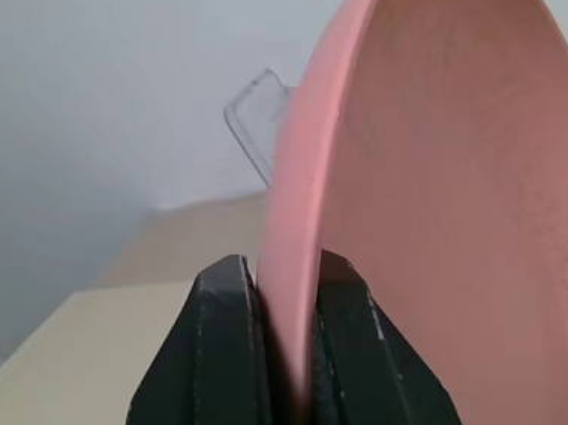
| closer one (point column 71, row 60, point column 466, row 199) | point column 466, row 199 |
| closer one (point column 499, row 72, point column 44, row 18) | point column 499, row 72 |
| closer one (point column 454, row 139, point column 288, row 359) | point column 288, row 359 |
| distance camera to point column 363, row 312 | 72 mm |
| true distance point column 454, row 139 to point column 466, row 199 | 17 mm |
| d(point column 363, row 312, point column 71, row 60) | 860 mm |
